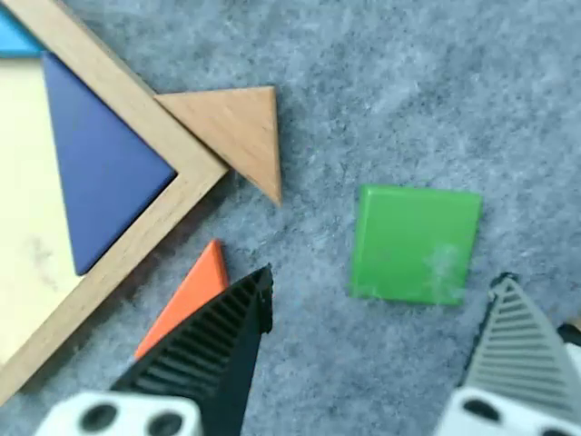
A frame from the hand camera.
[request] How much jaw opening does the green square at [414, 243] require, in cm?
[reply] 3.5 centimeters
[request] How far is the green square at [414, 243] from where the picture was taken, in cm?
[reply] 12.5 centimeters
